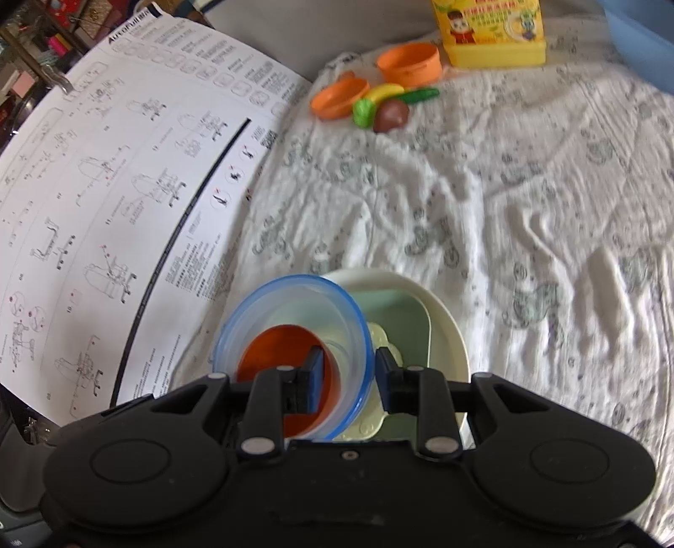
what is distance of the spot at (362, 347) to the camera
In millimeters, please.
141 mm.
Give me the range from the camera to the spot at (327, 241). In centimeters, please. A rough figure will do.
31 cm.
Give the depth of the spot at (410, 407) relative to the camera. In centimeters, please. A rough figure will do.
10 cm.
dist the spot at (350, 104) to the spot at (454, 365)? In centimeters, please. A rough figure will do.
35 cm.
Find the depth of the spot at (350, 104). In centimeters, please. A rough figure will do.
38 cm.
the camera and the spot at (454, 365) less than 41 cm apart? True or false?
True.
